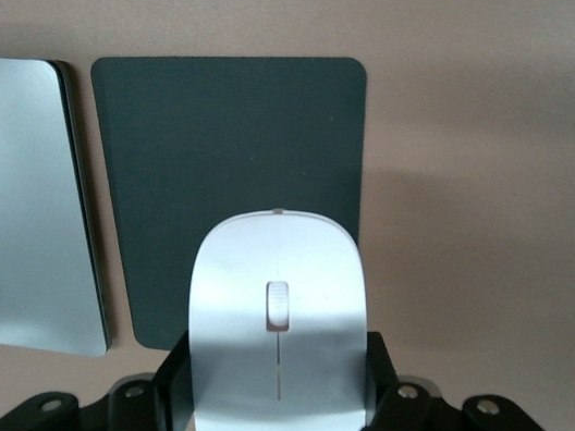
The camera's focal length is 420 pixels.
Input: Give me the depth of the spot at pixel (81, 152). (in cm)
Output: 27.3
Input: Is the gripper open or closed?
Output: It isn't fully closed, as its black fingers are apart with an object between them.
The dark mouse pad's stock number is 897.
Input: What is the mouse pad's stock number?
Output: The mouse pad's stock number is 897.
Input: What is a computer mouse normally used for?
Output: It is used to move a pointer and click on things on a computer screen.
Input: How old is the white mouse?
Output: I can't tell the mouse's age from a photo.
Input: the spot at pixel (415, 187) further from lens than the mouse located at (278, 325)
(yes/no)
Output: yes
